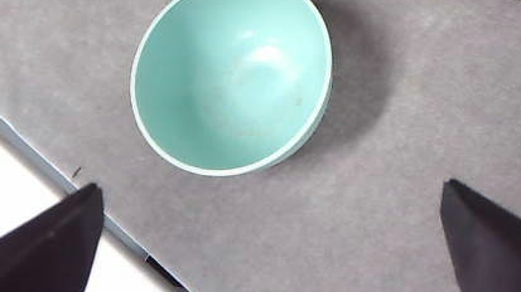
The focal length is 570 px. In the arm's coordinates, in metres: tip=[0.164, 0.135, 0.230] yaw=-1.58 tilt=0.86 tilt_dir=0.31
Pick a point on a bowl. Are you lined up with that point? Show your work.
Bowl: at (232, 68)
Going straight down, the gripper lands at: (405, 277)
Offset right in the picture ≈ -0.099 m
Offset up in the picture ≈ 0.130 m
Picture right, in the arm's axes = (cos(yaw), sin(yaw)) = (cos(-1.58), sin(-1.58)) = (-0.009, -1.000)
Picture up, in the arm's axes = (-sin(yaw), cos(yaw)) = (1.000, -0.009)
Move = offset right · picture right + offset up · picture up = -0.099 · (-0.009, -1.000) + 0.130 · (1.000, -0.009) = (0.131, 0.098) m
Target = tip + move = (0.164, 0.135) + (0.131, 0.098) = (0.295, 0.233) m
Distance to move = √(0.131² + 0.098²) = 0.164 m
Lined up (within 0.02 m)? 0.164 ≥ 0.02, so no
